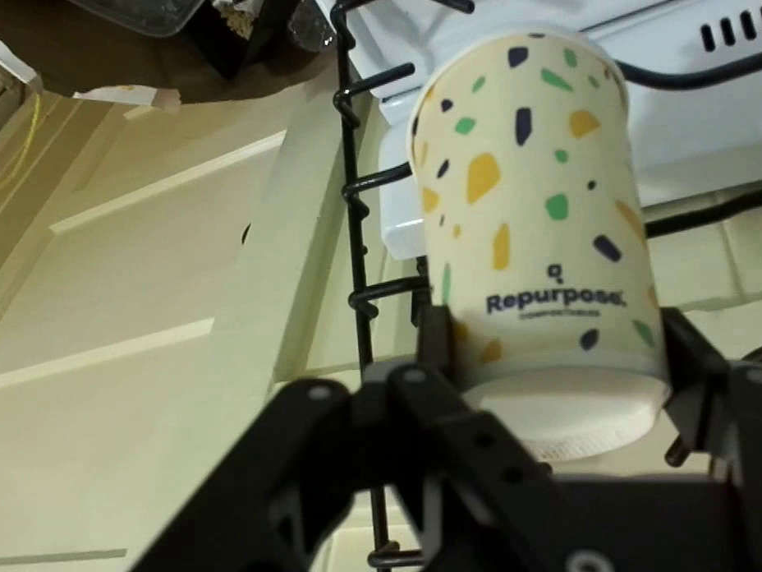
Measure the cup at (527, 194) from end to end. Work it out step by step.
Physical size ≈ 12.8 cm
Endpoints: (504, 36), (567, 458)
Apparent size = √((567 − 504)² + (458 − 36)²) = 427 px
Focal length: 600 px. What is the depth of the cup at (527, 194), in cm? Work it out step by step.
Depth = focal length × physical size ÷ apparent size = 600 × 12.8 ÷ 427 = 18.0 cm
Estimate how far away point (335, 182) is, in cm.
58.6
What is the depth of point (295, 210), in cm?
57.8
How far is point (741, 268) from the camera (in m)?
0.345
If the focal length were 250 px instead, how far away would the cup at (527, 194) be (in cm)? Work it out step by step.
Depth = focal length × physical size ÷ apparent size = 250 × 12.8 ÷ 427 = 7.5 cm
